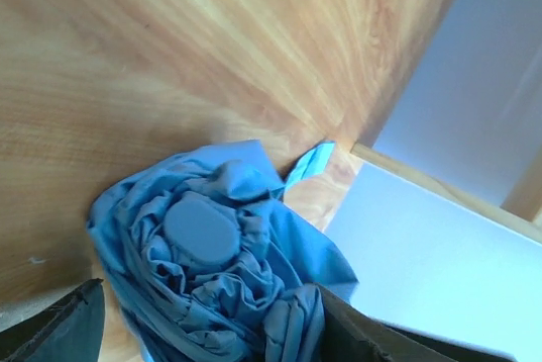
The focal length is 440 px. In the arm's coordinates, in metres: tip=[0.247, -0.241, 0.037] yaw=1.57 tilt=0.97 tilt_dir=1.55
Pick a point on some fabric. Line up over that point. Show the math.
Fabric: pixel (215, 259)
Where the gripper would land: (126, 243)
Offset right in the image ~ 0.001 m
Offset up in the image ~ 0.020 m (as if seen from straight overhead; perspective puts the point's pixel below the landing spot)
Image right, in the arm's axes = (cos(yaw), sin(yaw)) = (cos(1.57), sin(1.57)) = (0.001, 1.000)
Image up, in the arm's axes = (-sin(yaw), cos(yaw)) = (-1.000, 0.001)
Move = offset right * image right + offset up * image up = 0.001 * (0.001, 1.000) + 0.020 * (-1.000, 0.001) = (-0.020, 0.001) m
New position = tip + move = (0.247, -0.241) + (-0.020, 0.001) = (0.227, -0.240) m
Length of the move = sqrt((-0.020)**2 + 0.001**2) = 0.02002 m
Lined up already (within 0.02 m)? 0.02002 >= 0.02, so no
